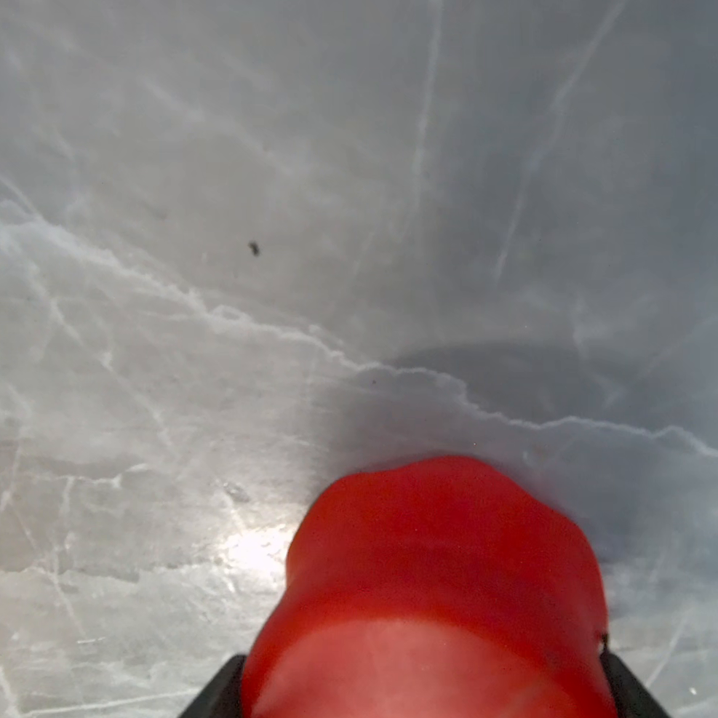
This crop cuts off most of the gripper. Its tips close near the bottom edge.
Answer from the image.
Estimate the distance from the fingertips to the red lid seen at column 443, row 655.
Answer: Roughly 0.027 meters.
